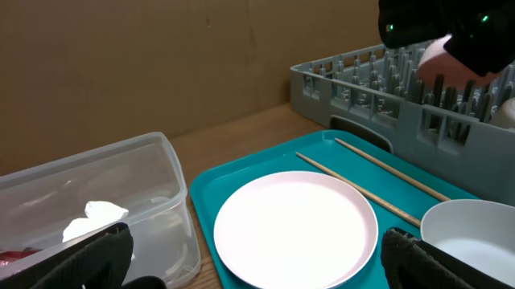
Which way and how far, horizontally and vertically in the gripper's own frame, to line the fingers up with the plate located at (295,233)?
45 millimetres to the right, 157 millimetres down.

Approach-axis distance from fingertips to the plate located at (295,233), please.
160 millimetres.

